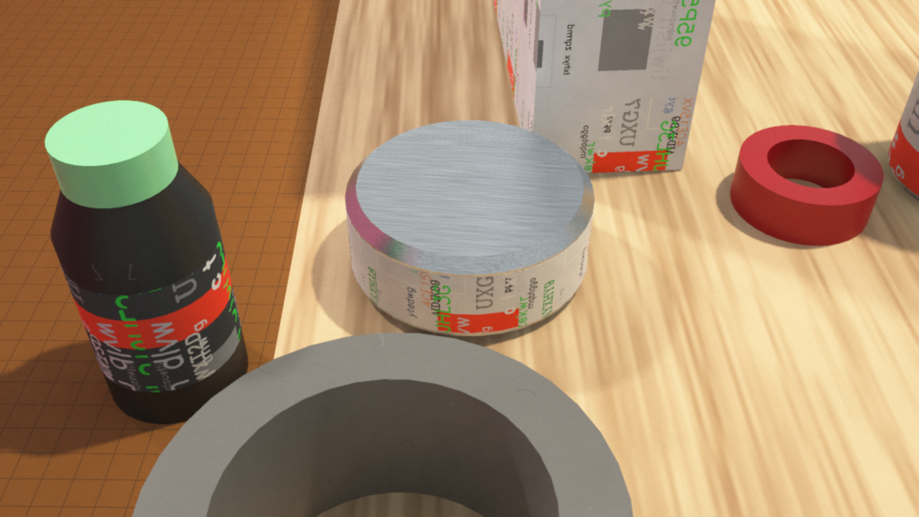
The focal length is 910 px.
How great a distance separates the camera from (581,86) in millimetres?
342

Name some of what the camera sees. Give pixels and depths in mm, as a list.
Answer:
- bottle [143, 262]: 233 mm

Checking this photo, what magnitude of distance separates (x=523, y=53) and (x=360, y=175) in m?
0.102

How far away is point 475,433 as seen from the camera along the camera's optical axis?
0.228m

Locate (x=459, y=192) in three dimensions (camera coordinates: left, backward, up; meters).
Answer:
(0.000, -0.302, 0.022)

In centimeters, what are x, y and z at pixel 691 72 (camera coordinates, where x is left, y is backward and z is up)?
(-8.7, -34.1, 7.0)

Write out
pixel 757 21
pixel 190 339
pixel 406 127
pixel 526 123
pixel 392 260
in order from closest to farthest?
pixel 190 339 → pixel 392 260 → pixel 526 123 → pixel 406 127 → pixel 757 21

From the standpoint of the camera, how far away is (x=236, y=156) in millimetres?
380

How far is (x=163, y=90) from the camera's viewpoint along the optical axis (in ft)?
1.378

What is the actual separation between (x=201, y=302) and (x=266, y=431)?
5.4 centimetres

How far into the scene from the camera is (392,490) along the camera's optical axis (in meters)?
0.254

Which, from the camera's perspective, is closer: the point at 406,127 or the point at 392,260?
the point at 392,260

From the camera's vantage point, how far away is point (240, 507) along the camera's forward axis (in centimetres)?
21.6

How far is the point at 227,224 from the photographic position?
0.346 meters

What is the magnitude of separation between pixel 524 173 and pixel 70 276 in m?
0.148

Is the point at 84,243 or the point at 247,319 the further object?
the point at 247,319

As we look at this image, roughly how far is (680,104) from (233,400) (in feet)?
0.700

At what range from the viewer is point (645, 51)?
33.4 cm
